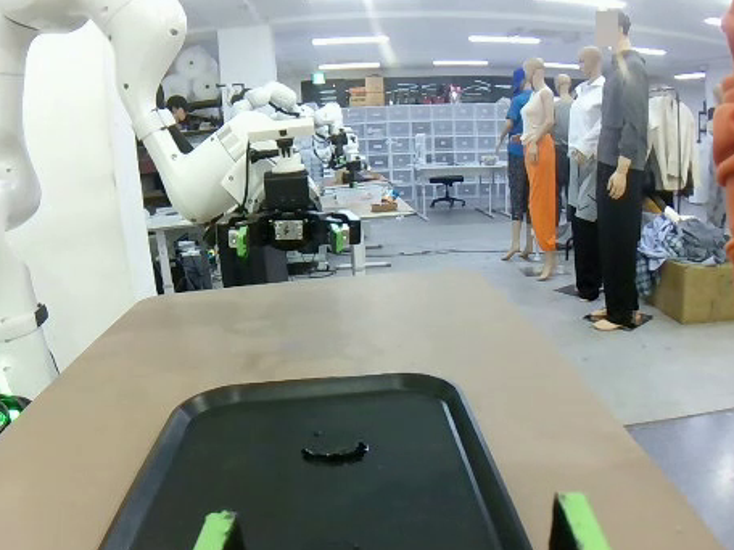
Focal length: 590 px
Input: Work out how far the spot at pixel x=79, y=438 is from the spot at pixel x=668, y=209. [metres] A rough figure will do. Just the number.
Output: 4.1
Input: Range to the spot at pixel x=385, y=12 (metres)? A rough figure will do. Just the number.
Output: 5.3
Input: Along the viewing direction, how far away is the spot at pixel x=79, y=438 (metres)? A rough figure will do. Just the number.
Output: 0.5
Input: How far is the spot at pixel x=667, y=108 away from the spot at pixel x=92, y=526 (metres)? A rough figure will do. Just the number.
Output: 4.5
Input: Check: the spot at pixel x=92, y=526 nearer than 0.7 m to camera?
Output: Yes
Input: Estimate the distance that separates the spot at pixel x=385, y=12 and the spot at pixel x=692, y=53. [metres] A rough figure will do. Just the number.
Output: 3.5
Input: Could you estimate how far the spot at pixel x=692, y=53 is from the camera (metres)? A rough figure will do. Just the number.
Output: 5.6
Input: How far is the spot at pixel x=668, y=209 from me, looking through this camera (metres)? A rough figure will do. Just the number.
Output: 3.8
